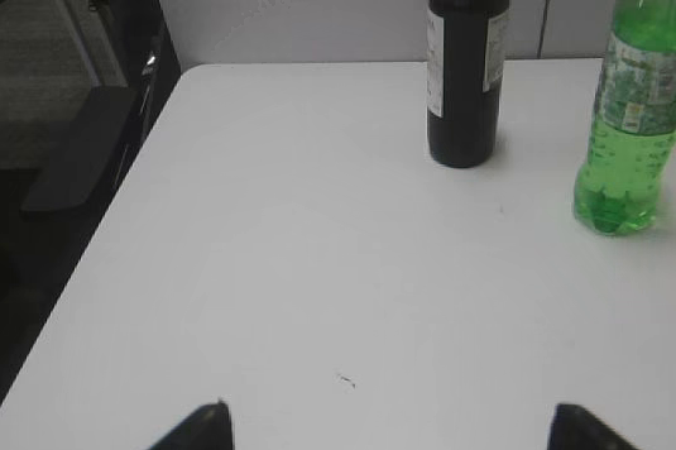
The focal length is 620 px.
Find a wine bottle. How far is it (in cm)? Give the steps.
Location: (464, 76)
Opposite edges: (427, 84), (500, 84)
Size in pixels = 500 - 427 = 73 px
True size: about 5.7 cm
Depth = focal length * true size / size in pixels = 620 * 5.7 / 73 = 48.4 cm
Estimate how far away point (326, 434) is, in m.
0.359
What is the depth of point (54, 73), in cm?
206.8
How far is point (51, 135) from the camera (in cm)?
182.9
